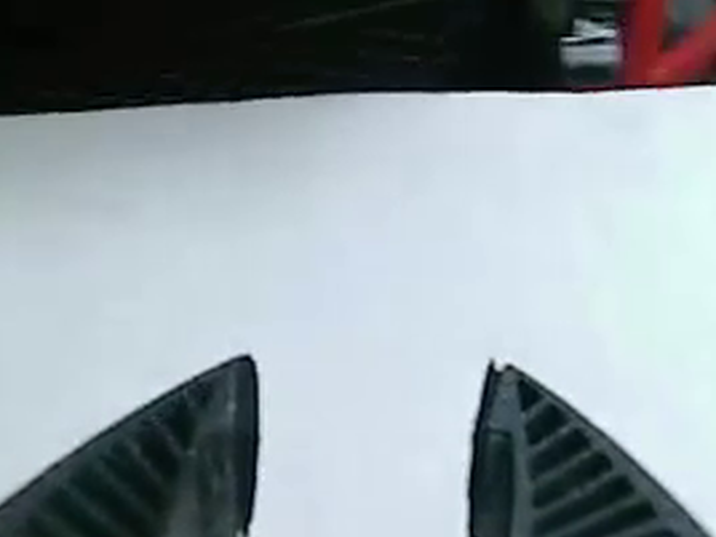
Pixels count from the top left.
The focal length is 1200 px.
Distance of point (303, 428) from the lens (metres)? About 0.360m.
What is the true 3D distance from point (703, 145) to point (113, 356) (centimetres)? Around 22.8cm.
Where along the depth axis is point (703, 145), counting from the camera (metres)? Depth: 0.448m.
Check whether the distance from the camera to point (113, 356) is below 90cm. yes
